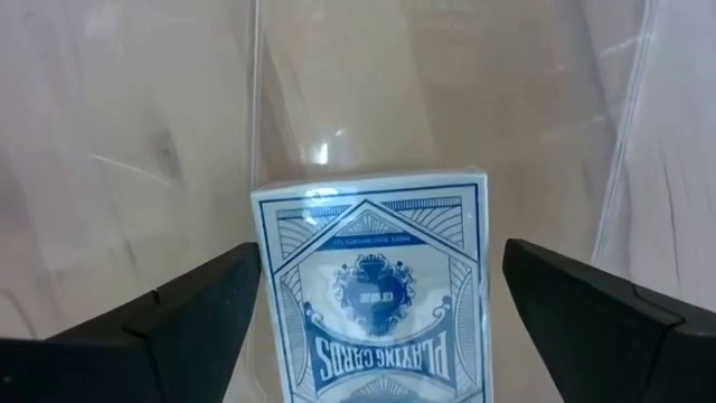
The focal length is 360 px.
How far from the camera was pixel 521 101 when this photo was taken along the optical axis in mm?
118

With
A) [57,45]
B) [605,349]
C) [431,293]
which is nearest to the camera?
[605,349]

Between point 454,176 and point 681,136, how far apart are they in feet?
0.262

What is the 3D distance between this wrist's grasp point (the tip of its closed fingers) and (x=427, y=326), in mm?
22

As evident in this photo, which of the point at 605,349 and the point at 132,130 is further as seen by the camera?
the point at 132,130

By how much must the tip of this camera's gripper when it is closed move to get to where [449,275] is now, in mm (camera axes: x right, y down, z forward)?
(17, 4, -3)

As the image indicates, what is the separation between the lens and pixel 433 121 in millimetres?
122

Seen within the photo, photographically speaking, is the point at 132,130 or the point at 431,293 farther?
the point at 132,130

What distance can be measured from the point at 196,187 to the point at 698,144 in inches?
6.69

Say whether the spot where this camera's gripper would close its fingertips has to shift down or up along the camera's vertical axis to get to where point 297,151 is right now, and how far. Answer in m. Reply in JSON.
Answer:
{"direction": "up", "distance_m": 0.035}

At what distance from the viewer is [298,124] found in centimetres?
12.6

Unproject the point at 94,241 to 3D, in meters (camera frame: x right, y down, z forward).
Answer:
(-0.102, 0.016, 0.141)

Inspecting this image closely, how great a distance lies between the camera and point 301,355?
115mm

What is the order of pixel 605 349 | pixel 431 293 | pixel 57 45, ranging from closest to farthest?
pixel 605 349
pixel 431 293
pixel 57 45

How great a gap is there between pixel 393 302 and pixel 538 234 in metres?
0.057

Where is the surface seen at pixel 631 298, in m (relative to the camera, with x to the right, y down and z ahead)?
(0.052, 0.019, 0.069)

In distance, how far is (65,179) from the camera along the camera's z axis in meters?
0.137

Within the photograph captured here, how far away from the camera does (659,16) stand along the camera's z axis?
0.111 metres

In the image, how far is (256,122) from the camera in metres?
0.127

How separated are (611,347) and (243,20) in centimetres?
13.5

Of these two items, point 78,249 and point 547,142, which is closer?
point 547,142

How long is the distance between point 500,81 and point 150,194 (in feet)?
0.427

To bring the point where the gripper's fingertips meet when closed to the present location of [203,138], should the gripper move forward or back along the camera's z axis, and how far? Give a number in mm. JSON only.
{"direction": "forward", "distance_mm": 21}

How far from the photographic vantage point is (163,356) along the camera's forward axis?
6.2cm

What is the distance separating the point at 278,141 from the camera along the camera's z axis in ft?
0.420

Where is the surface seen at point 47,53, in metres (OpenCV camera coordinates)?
(-0.110, -0.052, 0.129)

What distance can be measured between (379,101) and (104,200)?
4.32 inches
